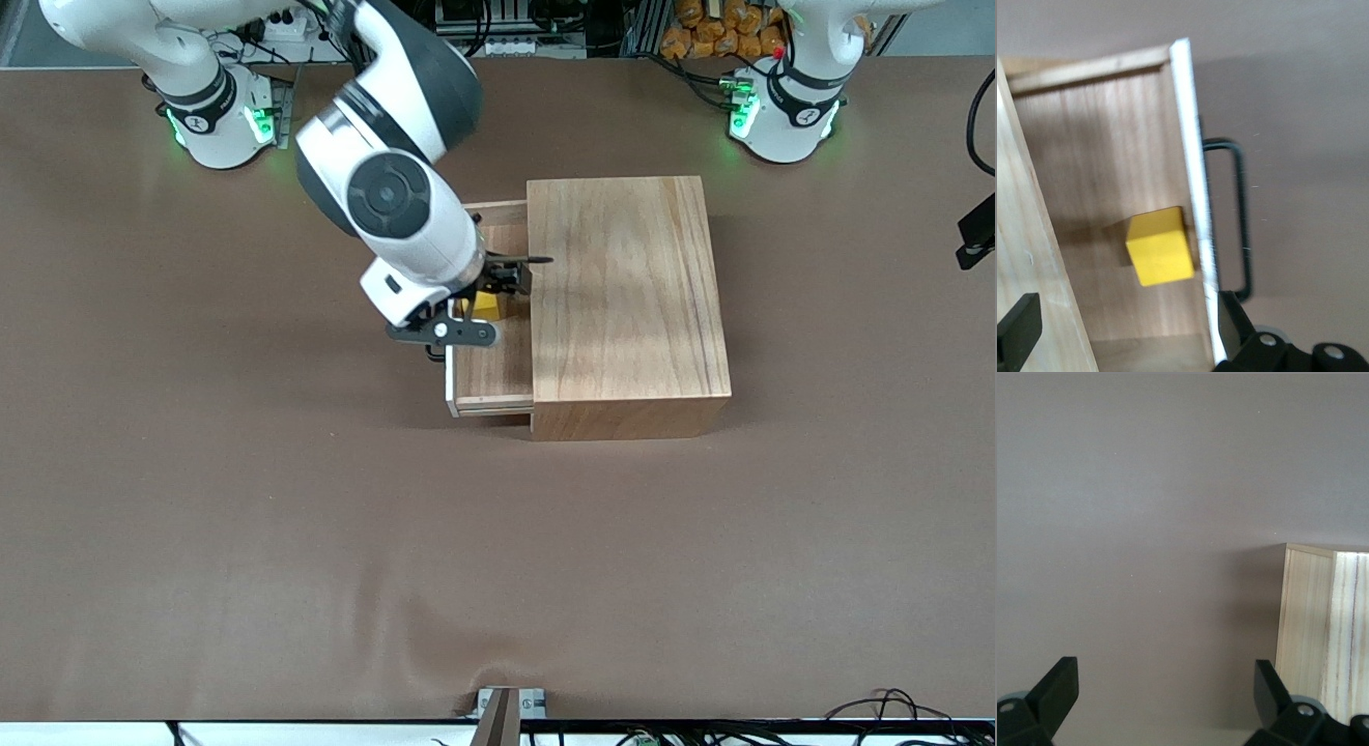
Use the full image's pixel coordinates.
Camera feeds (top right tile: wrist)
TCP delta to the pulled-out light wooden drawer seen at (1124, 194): left by 1 cm / up by 4 cm / forward by 13 cm
